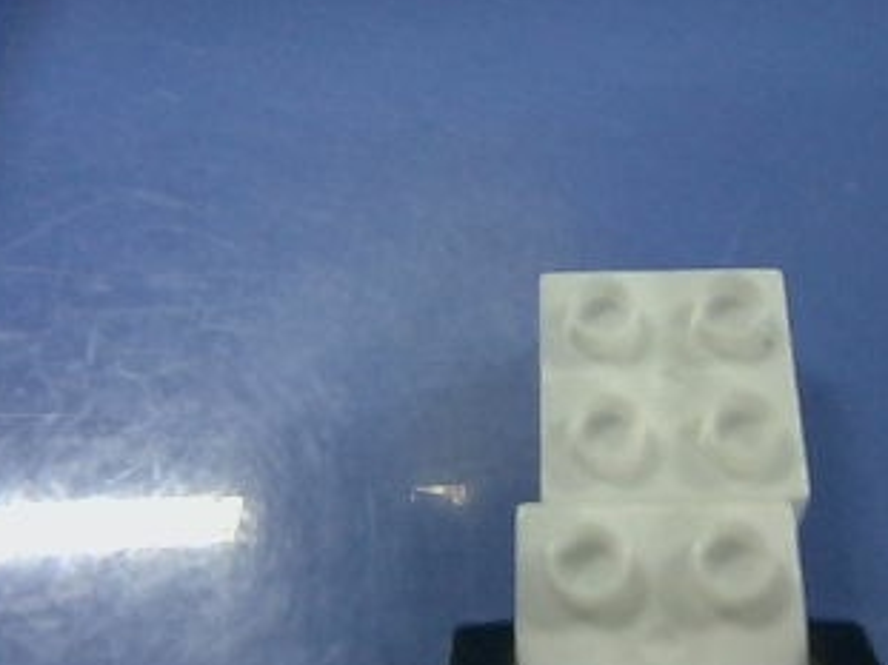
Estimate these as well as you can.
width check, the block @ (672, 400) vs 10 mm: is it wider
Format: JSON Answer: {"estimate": true}
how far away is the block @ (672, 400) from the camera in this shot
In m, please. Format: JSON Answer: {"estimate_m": 0.163}
